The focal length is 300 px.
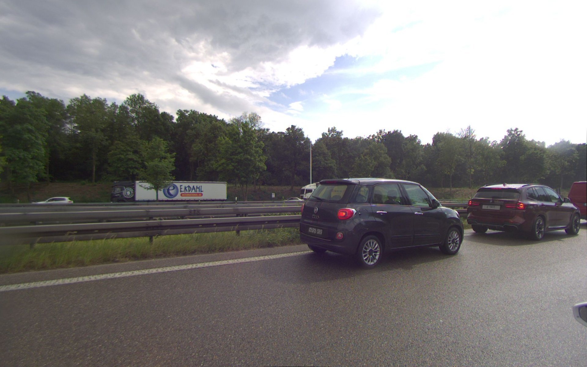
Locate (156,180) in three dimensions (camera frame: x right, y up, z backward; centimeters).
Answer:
(-1632, 53, -3534)

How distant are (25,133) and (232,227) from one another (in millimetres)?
55360

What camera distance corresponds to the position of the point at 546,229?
1082 centimetres

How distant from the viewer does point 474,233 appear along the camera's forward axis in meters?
9.55

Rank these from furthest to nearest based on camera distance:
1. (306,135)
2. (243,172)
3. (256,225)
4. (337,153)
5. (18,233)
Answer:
1. (337,153)
2. (306,135)
3. (243,172)
4. (256,225)
5. (18,233)

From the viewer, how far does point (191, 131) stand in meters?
59.9

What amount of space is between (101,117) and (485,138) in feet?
300

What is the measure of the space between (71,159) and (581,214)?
8579 centimetres

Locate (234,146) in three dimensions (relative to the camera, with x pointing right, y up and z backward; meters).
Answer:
(-7.52, 4.62, -36.86)

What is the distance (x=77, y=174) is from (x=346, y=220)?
86128mm

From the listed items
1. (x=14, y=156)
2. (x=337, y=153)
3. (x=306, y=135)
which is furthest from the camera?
(x=337, y=153)

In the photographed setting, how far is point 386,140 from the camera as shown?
76.3 metres

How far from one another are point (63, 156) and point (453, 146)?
9260 cm

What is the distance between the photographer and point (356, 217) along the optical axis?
531 cm

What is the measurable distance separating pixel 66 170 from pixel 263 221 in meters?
81.2

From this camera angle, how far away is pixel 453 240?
6.99 meters

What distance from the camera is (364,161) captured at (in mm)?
46539

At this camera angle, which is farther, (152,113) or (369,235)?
(152,113)

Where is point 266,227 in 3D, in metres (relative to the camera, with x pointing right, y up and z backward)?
(-0.80, -1.07, -8.12)

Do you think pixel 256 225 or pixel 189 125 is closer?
pixel 256 225

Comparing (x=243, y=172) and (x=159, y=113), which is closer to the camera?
(x=243, y=172)

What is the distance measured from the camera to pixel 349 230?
5336mm

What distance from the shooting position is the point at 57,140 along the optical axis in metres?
61.7
